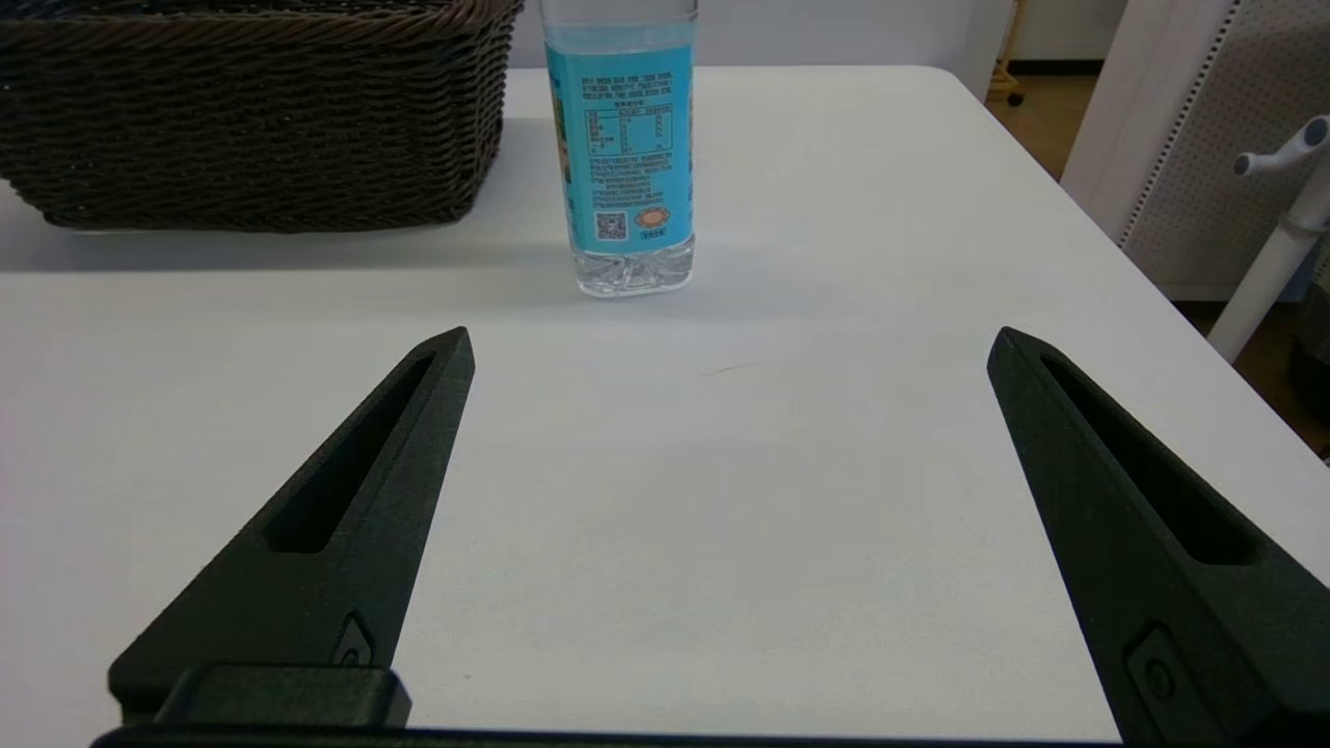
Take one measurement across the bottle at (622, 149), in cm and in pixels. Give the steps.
True size ≈ 5.1 cm
Opposite edges: (559, 149), (692, 149)
Size in the image = 692 − 559 = 133 px
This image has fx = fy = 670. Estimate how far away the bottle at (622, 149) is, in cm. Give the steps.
Depth = focal length × true size / size in the image = 670 × 5.1 / 133 = 25.7 cm
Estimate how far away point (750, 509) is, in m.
0.202
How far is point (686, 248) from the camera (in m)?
0.290
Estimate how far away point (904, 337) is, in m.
0.271
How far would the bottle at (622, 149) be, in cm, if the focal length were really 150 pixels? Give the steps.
Depth = focal length × true size / size in the image = 150 × 5.1 / 133 = 5.8 cm
